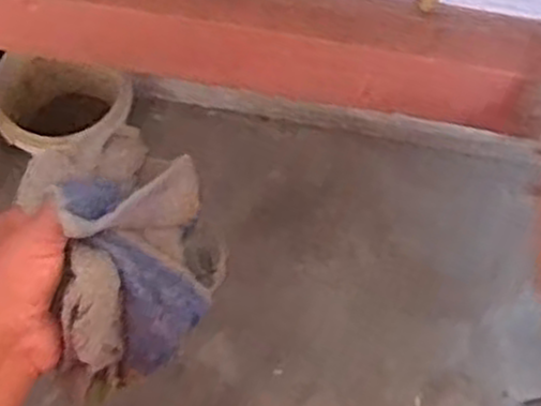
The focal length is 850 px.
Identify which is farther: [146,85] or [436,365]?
[146,85]

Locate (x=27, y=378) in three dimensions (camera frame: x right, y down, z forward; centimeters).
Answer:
(-13.2, 9.6, 44.9)

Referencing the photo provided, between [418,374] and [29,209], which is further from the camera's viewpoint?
[418,374]

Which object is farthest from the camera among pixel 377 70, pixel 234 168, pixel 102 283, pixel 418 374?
pixel 234 168

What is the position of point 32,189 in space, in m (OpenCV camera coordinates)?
(-0.138, -0.008, 0.480)

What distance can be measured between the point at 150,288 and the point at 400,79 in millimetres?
186

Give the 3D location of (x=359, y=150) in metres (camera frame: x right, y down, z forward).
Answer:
(0.107, -0.063, 1.052)

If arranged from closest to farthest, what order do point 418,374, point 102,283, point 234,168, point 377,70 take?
point 102,283, point 377,70, point 418,374, point 234,168

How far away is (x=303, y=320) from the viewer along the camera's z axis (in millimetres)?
960

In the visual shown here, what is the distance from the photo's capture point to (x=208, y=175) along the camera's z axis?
1.029 metres

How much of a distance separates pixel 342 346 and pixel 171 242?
1.623ft

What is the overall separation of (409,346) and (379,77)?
0.516m

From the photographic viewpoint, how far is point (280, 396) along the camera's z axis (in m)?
0.931

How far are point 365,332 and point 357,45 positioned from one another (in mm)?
522

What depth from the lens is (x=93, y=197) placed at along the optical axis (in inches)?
18.24

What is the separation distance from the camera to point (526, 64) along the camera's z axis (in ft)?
1.582

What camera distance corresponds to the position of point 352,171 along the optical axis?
104.5 centimetres

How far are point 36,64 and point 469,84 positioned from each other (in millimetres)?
627

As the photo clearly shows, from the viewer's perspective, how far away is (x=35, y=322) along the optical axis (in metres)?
0.447

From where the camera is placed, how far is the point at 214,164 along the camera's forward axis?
1037 mm

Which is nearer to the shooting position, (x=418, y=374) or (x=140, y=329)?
(x=140, y=329)

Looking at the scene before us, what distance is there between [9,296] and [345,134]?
0.675 metres

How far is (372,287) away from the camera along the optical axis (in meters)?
0.974
